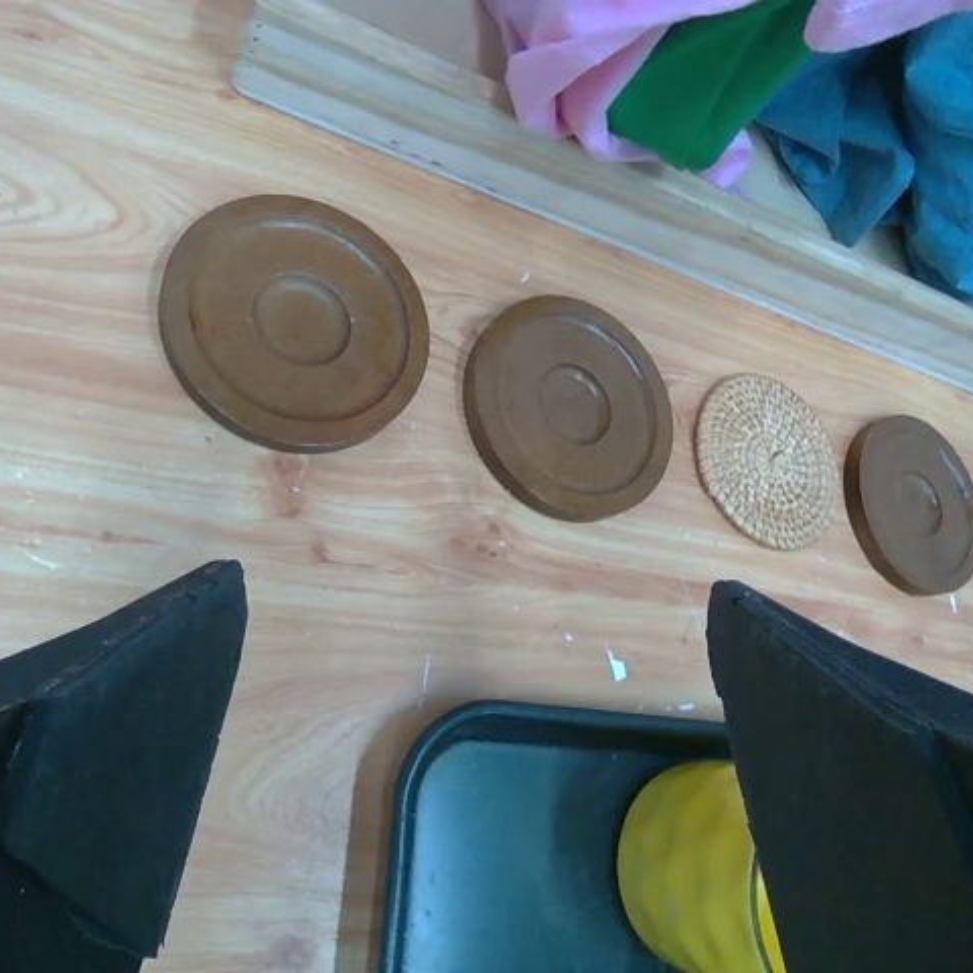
<question>I'd like to know the distance between the yellow cup near [692, 882] and the tray near [515, 791].</question>
<answer>2.9 in</answer>
<question>How wide is the woven coaster near [769, 467] where the fingers would close on it?</question>
<answer>3.9 in</answer>
<question>Is it the woven coaster near [769, 467] or the yellow cup that's farther from the camera?</question>
<answer>the woven coaster</answer>
<question>The tray is how far from the camera?</question>
<answer>12.6 in</answer>
